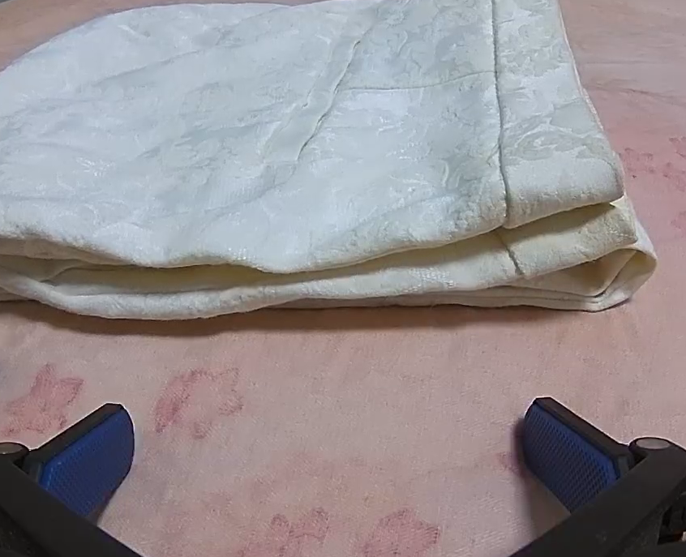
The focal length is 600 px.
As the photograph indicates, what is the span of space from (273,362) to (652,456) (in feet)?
0.336

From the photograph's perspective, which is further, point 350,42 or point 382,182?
point 350,42

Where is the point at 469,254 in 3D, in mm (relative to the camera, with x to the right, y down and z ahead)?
(33, -6, 156)

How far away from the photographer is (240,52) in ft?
0.872

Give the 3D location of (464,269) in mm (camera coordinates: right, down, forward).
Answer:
(32, -2, 156)

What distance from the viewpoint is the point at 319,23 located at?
28.0 centimetres

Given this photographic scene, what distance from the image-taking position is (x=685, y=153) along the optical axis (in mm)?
257

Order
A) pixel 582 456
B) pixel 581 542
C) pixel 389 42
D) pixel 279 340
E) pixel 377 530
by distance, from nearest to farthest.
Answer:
pixel 581 542 → pixel 582 456 → pixel 377 530 → pixel 279 340 → pixel 389 42

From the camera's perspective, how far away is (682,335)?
163 millimetres

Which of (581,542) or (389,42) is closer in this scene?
(581,542)

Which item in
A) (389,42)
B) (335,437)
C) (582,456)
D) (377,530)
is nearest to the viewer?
(582,456)

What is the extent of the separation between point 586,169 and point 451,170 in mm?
44

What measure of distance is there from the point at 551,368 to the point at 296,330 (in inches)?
2.83

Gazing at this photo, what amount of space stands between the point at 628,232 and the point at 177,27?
0.245 meters

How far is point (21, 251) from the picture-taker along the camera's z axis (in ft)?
0.528

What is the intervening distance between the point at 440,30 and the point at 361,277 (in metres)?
0.149

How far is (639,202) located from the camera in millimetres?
221

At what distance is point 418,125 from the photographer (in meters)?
0.210

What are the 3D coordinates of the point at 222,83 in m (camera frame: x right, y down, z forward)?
(-0.051, -0.083, 0.246)

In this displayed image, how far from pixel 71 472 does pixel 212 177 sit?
0.112 m

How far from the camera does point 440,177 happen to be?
179mm

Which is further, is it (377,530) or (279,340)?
(279,340)

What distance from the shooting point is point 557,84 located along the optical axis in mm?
200
